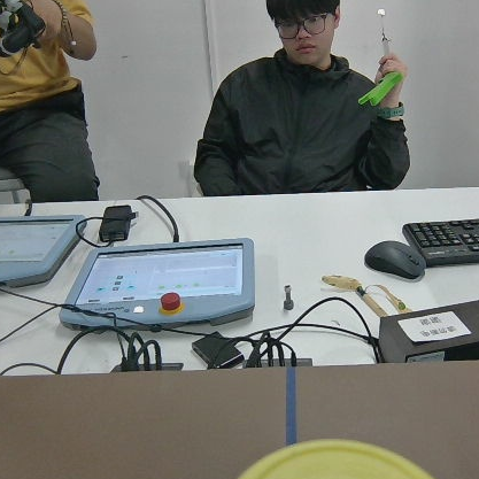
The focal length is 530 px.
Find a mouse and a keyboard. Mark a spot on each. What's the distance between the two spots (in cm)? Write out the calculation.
Mouse: pixel (392, 256), depth: about 91.5 cm
Keyboard: pixel (465, 240), depth: about 97.4 cm
Offset in the image plane: about 15.0 cm
Depth offset = 97.4 - 91.5 = 5.9 cm
Distance = sqrt(offset in the image plane^2 + depth offset^2) = sqrt(15.0^2 + 5.9^2) = 16.1 cm
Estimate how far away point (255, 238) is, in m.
1.04
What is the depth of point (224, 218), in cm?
111.9
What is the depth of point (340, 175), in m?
1.46
